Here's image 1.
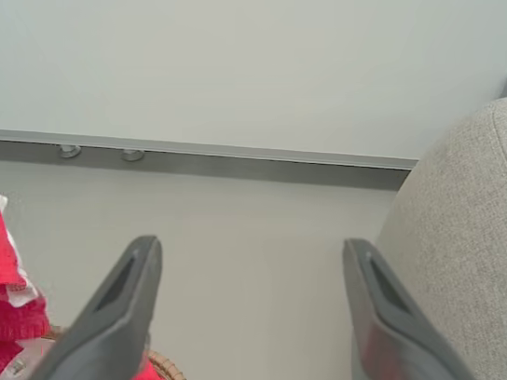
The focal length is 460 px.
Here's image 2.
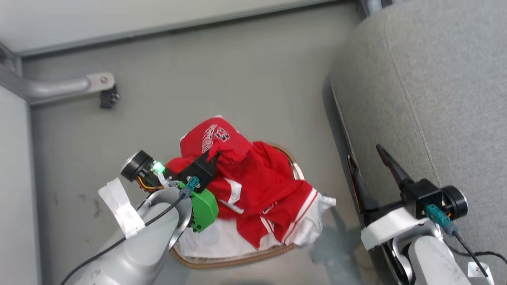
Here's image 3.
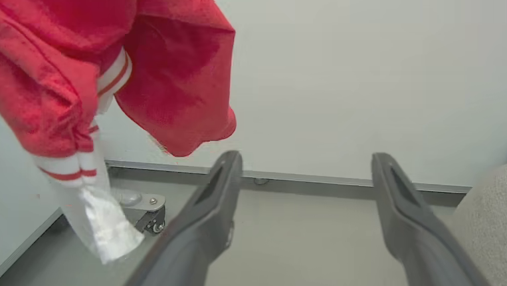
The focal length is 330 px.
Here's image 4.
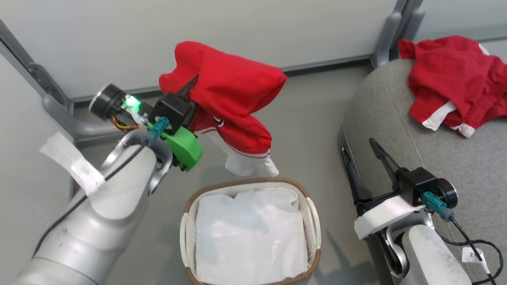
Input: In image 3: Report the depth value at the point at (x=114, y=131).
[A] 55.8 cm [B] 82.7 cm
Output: [B]
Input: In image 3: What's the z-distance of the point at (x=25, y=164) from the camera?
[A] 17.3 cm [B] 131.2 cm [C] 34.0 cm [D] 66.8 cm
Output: [D]
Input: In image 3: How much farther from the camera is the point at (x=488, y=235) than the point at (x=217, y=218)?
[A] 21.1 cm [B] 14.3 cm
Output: [A]
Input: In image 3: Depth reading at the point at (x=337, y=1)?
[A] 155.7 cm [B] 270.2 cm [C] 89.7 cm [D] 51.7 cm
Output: [D]
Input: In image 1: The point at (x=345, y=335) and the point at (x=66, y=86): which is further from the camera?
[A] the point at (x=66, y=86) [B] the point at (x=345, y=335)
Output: [A]
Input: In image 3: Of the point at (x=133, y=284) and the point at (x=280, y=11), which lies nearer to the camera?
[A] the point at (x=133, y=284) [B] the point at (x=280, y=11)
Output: [A]
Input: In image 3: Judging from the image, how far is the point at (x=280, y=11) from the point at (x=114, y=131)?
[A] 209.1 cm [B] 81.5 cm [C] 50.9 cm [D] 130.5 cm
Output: [C]
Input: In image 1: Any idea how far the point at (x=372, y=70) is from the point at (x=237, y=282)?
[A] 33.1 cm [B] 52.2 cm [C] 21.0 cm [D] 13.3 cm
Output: [A]
